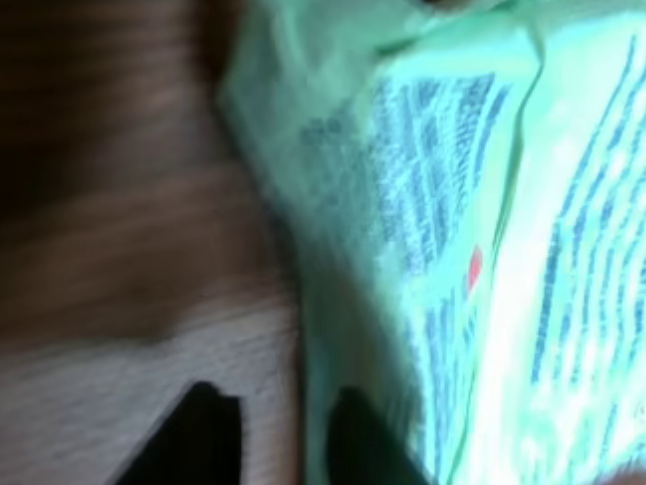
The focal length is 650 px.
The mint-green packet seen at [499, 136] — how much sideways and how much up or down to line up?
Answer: right 2.8cm, up 4.3cm
